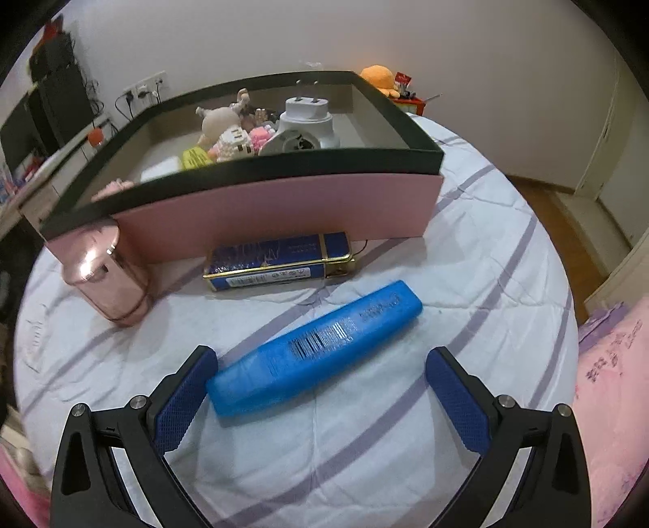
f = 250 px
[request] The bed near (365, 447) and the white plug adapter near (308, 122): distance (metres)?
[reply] About 0.184m.
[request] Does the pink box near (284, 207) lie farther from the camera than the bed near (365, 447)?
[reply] Yes.
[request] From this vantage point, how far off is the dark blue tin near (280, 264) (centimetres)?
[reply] About 12.5cm.
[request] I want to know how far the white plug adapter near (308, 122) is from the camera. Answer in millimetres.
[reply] About 144mm.
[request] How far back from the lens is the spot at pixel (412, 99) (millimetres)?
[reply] About 822mm.
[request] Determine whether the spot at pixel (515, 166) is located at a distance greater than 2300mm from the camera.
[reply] No.
